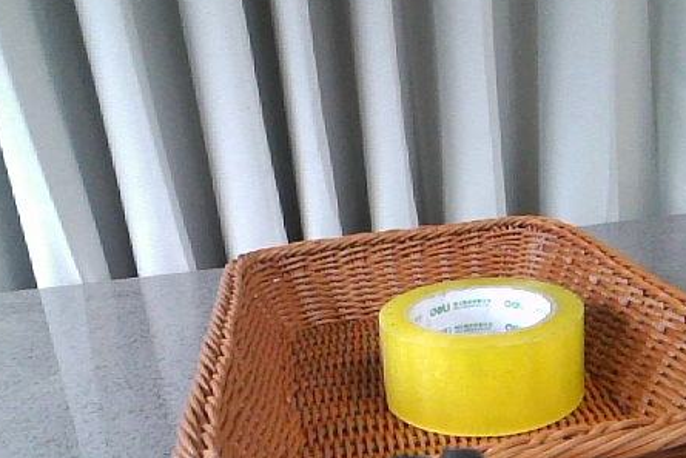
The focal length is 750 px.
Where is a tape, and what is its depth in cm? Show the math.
Pixel: (481, 358)
Endpoints: (381, 357), (583, 357)
Apparent span = 583 - 381 = 202 px
Physical span ~ 10.3 cm
Depth = focal length * physical span / apparent span = 750 * 10.3 / 202 = 38.2 cm
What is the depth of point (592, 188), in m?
0.777
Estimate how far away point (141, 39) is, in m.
0.672
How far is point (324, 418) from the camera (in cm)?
40.2
